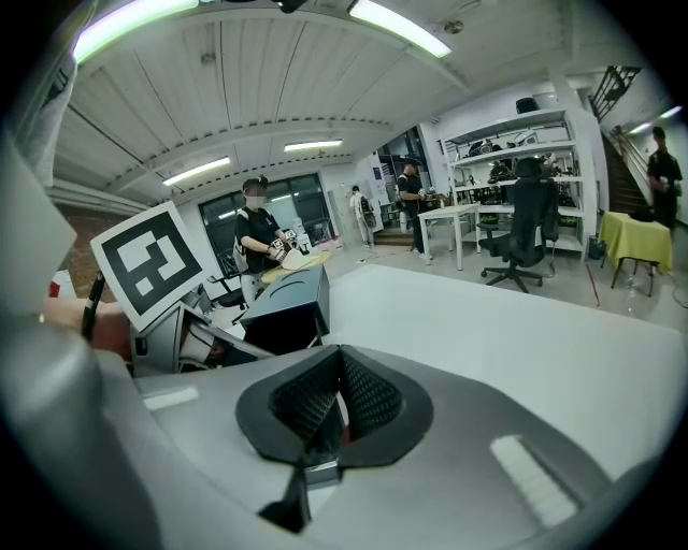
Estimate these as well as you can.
Compared to the spot at pixel (389, 284), how much farther from the lens is the spot at pixel (206, 206), in centimetres?
314 centimetres.

which one is more distant the spot at pixel (367, 323) or the spot at pixel (312, 158)
The spot at pixel (312, 158).

In this picture, how far from the camera is the spot at pixel (296, 178), in centimetres?
446 centimetres.

The spot at pixel (315, 185) or the spot at pixel (348, 118): which one is farther away from the camera?
The spot at pixel (315, 185).

The spot at pixel (348, 118) to the spot at pixel (296, 178), how far, in centimetres?
245 centimetres.

If I drew a straight line from the spot at pixel (389, 284) to the spot at pixel (312, 158), how long would it be, in centimetres?
513 centimetres.

